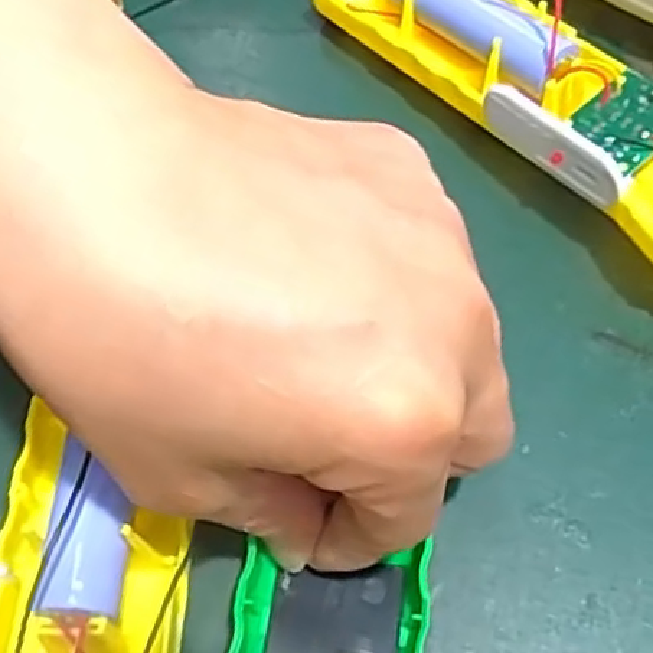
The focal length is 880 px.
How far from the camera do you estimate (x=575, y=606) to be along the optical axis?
209mm

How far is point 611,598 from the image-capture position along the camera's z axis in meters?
0.209

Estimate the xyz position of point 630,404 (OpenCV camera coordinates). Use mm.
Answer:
(82, 21, 233)

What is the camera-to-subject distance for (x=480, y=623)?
0.210m

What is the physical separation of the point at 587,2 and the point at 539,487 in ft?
0.568

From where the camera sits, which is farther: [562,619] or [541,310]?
[541,310]

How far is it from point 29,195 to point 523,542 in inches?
5.74

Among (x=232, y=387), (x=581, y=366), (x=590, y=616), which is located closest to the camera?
(x=232, y=387)

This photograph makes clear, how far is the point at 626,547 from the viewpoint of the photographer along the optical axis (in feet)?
0.704

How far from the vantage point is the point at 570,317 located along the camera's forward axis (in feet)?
0.810

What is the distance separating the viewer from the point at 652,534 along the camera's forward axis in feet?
0.708

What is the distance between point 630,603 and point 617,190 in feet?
0.353

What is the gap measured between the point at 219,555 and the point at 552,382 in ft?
0.328

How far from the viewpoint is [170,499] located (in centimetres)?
16.0

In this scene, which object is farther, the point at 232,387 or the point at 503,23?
the point at 503,23

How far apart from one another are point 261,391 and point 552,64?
6.20 inches

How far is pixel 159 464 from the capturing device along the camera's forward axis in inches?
6.00

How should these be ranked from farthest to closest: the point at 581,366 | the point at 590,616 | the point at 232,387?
1. the point at 581,366
2. the point at 590,616
3. the point at 232,387

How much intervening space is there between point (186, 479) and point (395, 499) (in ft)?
0.121

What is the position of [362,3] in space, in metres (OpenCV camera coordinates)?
(0.012, -0.105, 0.288)

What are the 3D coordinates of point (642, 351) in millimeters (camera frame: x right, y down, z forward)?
(88, 7, 240)

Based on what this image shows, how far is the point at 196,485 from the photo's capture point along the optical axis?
156mm
